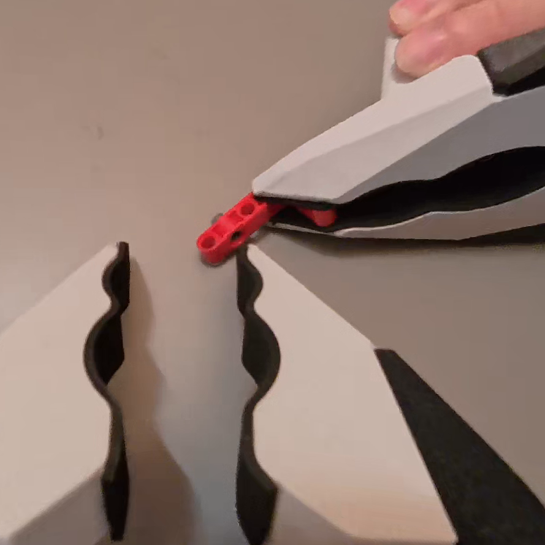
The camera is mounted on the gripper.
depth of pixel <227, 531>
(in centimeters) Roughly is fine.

13 centimeters

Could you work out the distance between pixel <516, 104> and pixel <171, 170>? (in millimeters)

99 millimeters

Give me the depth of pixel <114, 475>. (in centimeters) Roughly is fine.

7 centimeters

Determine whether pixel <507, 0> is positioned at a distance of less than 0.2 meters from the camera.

Yes

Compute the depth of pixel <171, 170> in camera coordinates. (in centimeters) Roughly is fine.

17 centimeters

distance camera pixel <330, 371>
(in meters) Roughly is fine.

0.09 meters

